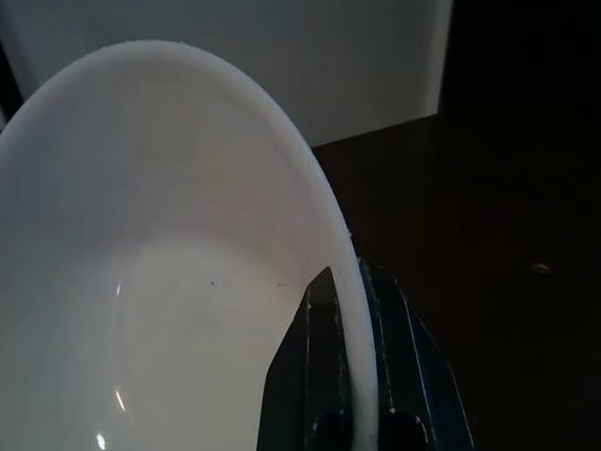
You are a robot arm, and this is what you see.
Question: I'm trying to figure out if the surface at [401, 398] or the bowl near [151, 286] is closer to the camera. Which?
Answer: The surface at [401, 398] is closer.

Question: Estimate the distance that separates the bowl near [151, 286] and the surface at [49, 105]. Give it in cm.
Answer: Somewhere around 6.0 cm.

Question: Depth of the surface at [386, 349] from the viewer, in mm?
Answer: About 70 mm from the camera.

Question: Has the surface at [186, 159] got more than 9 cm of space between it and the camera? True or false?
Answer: true

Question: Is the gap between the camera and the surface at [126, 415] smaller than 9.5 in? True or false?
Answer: true

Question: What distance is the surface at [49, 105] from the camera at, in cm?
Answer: 11.5 cm, roughly.

